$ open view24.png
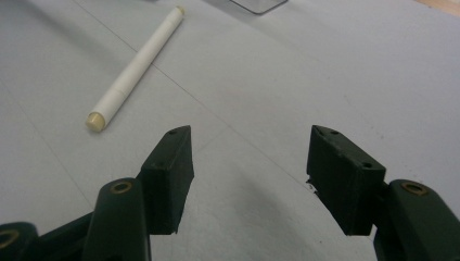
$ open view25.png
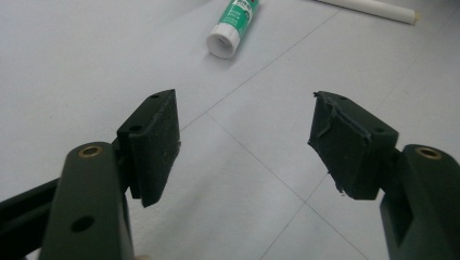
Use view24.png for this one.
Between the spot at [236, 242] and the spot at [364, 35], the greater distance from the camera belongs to the spot at [364, 35].
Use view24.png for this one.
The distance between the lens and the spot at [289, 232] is 12.6cm.
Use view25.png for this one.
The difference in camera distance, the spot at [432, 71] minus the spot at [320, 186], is 6.7cm.
